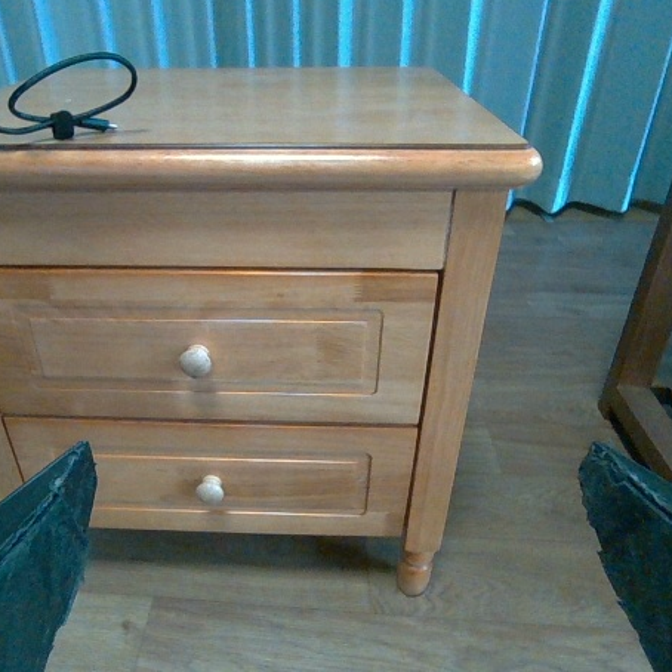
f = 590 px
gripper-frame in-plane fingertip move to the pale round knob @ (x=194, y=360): Left 7.5 centimetres / down 18.5 centimetres.
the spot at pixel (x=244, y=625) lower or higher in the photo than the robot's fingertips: Lower.
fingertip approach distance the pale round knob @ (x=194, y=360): 30.7 centimetres.
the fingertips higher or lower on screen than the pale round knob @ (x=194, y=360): Lower.
